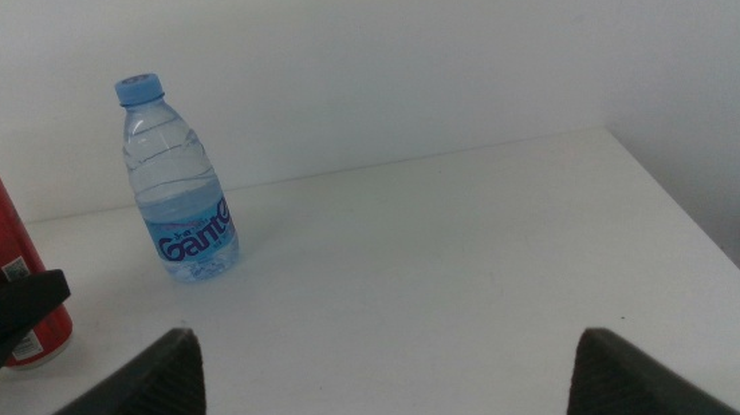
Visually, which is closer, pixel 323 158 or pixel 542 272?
pixel 542 272

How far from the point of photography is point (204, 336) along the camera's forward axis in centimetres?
42.7

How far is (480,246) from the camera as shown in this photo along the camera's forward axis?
0.475 meters

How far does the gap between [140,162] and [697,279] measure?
397 millimetres

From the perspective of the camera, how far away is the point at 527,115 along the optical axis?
0.632 metres

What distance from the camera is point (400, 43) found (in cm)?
59.0

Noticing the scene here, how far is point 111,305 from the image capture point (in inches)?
19.12

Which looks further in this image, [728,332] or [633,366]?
[728,332]

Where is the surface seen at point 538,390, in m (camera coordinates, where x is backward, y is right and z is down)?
(-0.336, 0.092, 0.100)

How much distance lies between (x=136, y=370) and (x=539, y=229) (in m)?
0.427

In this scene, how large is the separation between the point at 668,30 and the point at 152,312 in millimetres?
536

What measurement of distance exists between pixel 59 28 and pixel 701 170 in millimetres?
670

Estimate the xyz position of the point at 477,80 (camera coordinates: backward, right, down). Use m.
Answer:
(-0.612, 0.107, -0.126)

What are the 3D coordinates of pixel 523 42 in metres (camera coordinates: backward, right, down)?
(-0.596, 0.148, -0.160)

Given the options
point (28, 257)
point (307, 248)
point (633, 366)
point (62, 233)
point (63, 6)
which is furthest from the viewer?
point (62, 233)

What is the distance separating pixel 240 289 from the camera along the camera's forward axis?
476 mm

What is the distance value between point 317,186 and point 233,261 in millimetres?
149

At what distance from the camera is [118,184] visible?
2.129ft

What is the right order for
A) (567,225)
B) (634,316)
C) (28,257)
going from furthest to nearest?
(567,225), (28,257), (634,316)

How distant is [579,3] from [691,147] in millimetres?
205

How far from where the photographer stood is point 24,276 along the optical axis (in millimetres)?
409

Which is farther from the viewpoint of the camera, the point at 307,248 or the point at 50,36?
the point at 50,36

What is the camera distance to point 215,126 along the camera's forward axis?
62.2 cm
